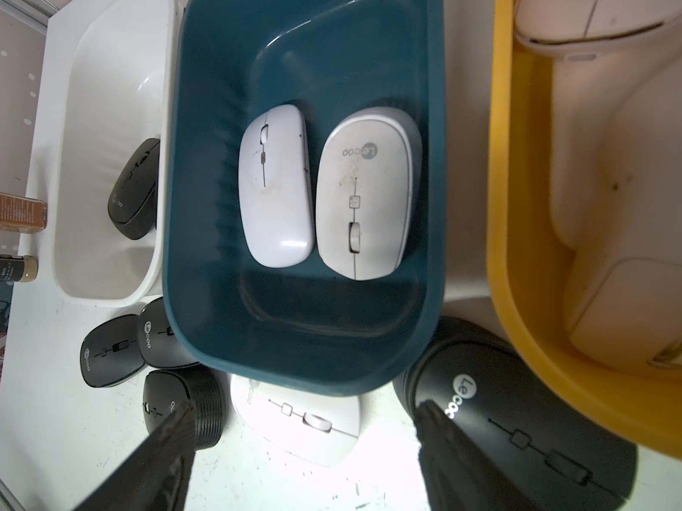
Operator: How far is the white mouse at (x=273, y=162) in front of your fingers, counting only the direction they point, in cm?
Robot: roughly 13.9 centimetres
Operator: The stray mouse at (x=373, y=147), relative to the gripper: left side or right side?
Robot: right
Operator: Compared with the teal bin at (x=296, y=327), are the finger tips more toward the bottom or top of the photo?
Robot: bottom
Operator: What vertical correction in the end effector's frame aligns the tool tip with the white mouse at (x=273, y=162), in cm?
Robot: 5.2 centimetres up
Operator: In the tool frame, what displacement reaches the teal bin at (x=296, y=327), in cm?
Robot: 0.8 centimetres left, then 4.6 centimetres down, then 9.6 centimetres forward
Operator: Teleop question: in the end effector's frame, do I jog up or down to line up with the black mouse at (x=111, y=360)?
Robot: down
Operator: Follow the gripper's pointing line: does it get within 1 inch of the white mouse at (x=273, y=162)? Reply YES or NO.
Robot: NO
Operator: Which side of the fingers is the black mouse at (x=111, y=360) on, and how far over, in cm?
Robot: 18.9 centimetres left
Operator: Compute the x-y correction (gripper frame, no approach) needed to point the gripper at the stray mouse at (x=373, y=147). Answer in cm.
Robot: 3.5 centimetres right, then 6.5 centimetres up
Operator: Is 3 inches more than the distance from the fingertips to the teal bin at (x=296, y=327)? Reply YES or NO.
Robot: NO
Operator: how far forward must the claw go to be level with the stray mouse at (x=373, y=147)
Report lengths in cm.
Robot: roughly 10.3 centimetres
